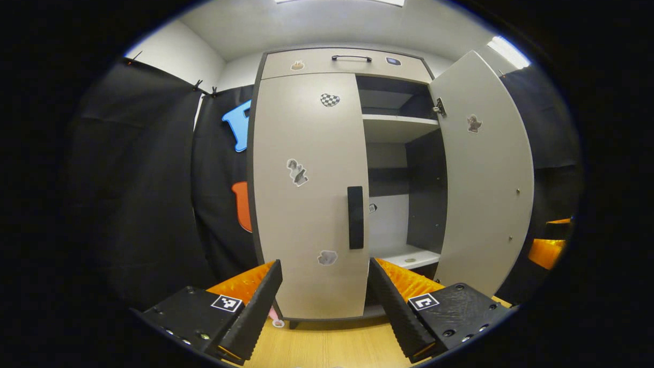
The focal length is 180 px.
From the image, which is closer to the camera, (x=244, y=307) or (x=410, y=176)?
(x=244, y=307)

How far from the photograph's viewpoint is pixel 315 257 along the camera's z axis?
37.2cm

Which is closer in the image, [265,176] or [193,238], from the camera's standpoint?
[265,176]

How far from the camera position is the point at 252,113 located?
0.36 meters

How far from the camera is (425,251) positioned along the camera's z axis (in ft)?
1.54

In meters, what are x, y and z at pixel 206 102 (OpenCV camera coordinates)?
(-0.780, -0.607, 0.794)

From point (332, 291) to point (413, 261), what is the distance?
0.821 ft

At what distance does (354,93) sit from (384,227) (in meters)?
0.58

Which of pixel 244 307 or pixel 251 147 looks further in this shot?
pixel 251 147

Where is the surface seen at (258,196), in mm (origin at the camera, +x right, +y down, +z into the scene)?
(-153, 30, 363)

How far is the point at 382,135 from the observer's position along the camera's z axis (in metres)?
0.53

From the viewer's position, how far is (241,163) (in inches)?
32.84

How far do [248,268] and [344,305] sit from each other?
70.7 centimetres

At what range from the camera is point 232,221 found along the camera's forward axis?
32.28 inches

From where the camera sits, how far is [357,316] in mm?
388

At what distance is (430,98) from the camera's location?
382mm

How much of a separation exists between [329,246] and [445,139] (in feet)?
1.41

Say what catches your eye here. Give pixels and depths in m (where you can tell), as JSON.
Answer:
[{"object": "beige shoe cabinet", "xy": [308, 62], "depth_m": 0.370}, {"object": "top drawer", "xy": [351, 65], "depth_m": 0.370}, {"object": "dark vertical handle", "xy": [355, 218], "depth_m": 0.350}, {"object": "wooden table", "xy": [319, 346]}]
